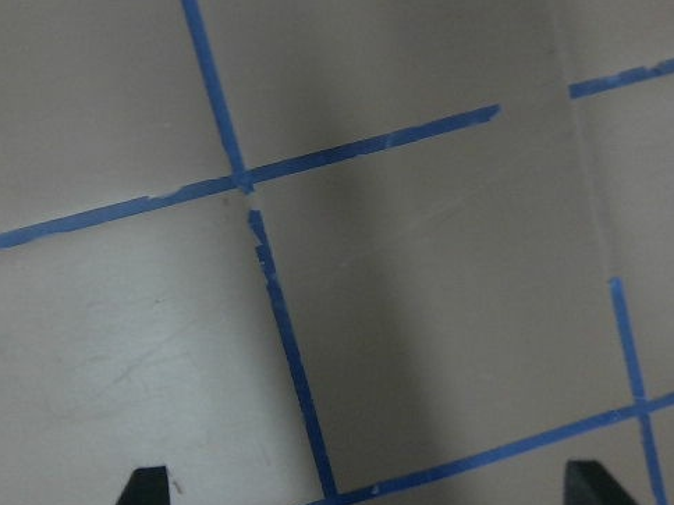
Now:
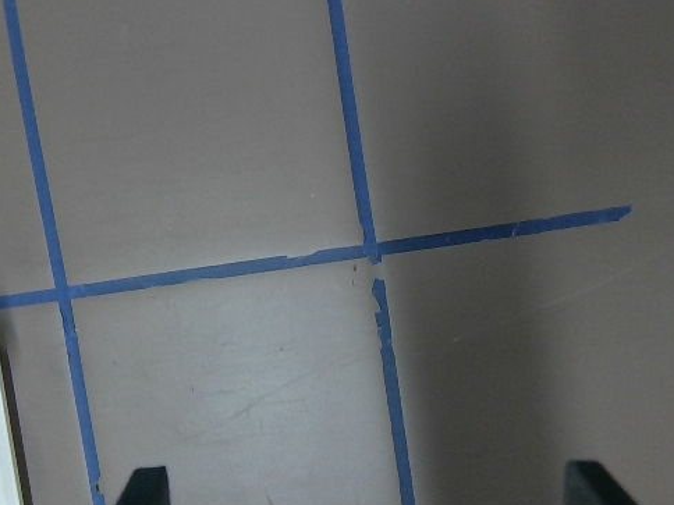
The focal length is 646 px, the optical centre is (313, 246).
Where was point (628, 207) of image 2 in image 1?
[496, 107]
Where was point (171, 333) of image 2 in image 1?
[26, 301]
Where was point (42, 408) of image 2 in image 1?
out of view
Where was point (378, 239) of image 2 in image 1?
[247, 167]
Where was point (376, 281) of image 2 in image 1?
[251, 213]
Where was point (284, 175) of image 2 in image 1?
[134, 106]
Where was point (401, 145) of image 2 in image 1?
[260, 61]
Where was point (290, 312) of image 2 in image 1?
[161, 259]
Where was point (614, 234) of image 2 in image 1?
[487, 134]
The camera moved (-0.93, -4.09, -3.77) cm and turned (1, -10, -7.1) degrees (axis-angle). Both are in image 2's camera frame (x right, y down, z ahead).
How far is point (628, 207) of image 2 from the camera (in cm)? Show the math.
Same point in image 1: (496, 107)
Lens distortion: small
Without the rotation = (496, 107) rotated by (-1, 10, 7.1) degrees = (641, 142)
Disparity in y = 142 - 207 = -65 px
Pixels from centre = 142 - 246 = -104 px
Depth = (focal length · move down - pixels from centre · move ahead) / disparity = (646 · (-4.09) - (-104) · (-3.77)) / (-65) = (-2642.14 - 392.08) / (-65) = -3034.22 / (-65) = 46.7 cm
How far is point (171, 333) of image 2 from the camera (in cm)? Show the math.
Same point in image 1: (26, 301)
Lens distortion: small
Without the rotation = (26, 301) rotated by (-1, 10, 7.1) degrees = (147, 282)
Disparity in y = 282 - 333 = -51 px
Pixels from centre = 282 - 246 = 36 px
Depth = (focal length · move down - pixels from centre · move ahead) / disparity = (646 · (-4.09) - 36 · (-3.77)) / (-51) = (-2642.14 - (-135.72)) / (-51) = -2506.42 / (-51) = 49.1 cm
